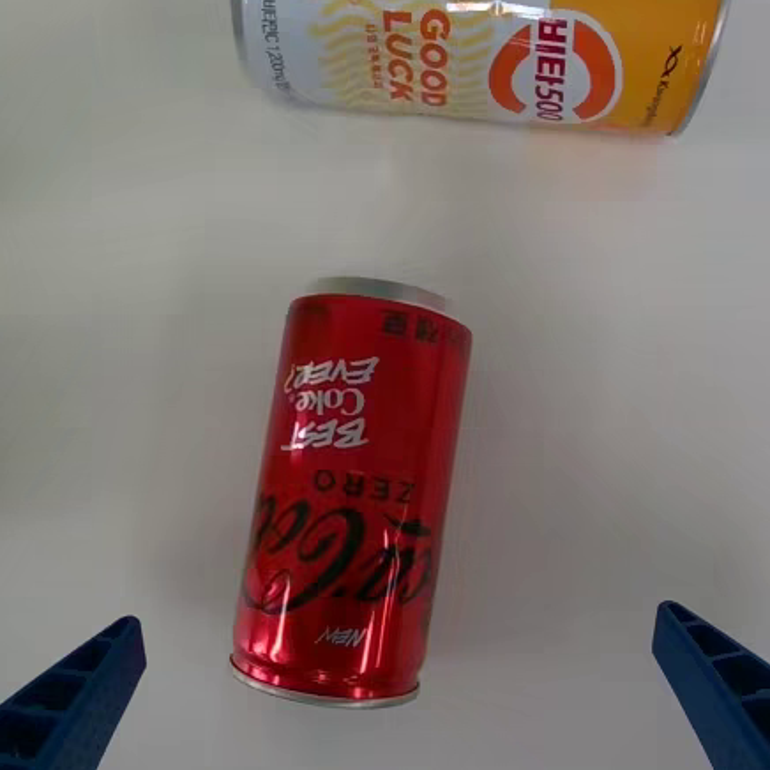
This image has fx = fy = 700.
Q: The red can — how wide is it in reality? Reply in plain English.
A: Around 49 millimetres across.
Q: how long the red can is? Reply in plain English.
A: Estimated 97 millimetres.
Q: Depth estimate for the red can, please. Reply in plain English.
A: Estimated at 168 millimetres.
